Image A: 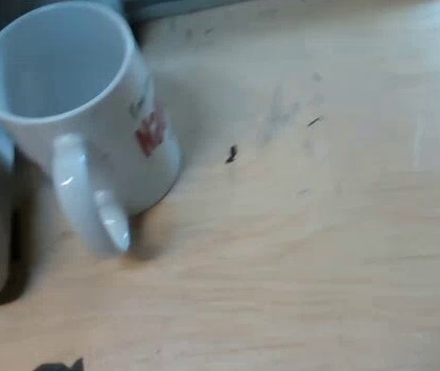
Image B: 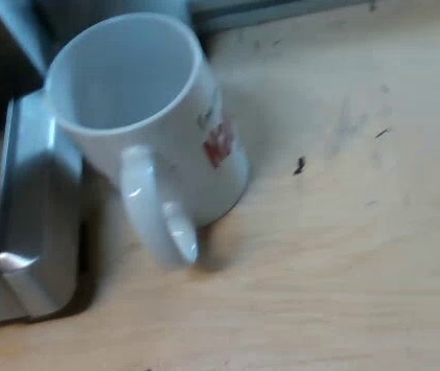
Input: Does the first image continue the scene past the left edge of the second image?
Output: no
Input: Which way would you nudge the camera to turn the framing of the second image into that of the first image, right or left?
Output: right
